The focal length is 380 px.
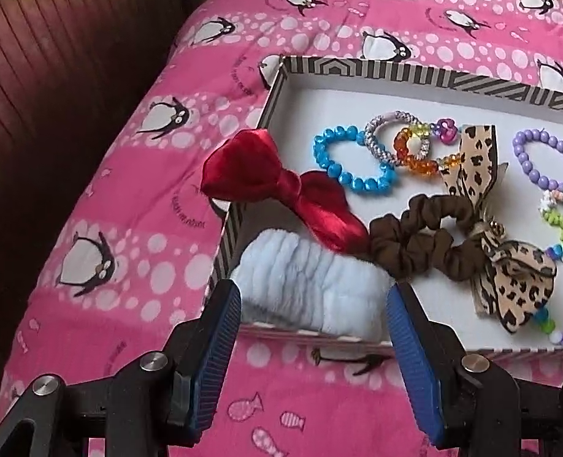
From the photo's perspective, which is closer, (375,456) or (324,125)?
(375,456)

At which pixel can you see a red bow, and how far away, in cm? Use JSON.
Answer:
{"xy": [278, 188], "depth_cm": 22.4}

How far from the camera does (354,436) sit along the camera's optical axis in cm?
18.3

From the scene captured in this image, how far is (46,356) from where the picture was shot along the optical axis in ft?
0.72

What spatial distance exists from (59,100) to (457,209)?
0.43 m

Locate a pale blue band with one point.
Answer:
[310, 285]

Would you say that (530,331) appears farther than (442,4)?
No

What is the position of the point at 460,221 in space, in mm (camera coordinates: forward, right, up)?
(220, 113, 3)

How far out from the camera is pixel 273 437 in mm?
188

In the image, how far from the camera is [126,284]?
9.48 inches

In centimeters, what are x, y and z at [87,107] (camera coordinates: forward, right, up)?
(42.4, -25.3, 15.0)

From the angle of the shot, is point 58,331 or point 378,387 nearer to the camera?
point 378,387

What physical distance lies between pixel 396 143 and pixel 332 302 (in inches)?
5.23

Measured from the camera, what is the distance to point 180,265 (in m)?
0.24

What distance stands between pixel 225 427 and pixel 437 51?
376mm

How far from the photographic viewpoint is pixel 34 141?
0.35m

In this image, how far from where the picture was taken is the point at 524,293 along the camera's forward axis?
178 millimetres

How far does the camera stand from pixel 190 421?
0.07m

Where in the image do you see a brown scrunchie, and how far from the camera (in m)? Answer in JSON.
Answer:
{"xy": [415, 242], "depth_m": 0.218}

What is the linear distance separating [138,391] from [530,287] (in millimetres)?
196

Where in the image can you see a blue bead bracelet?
(347, 163)
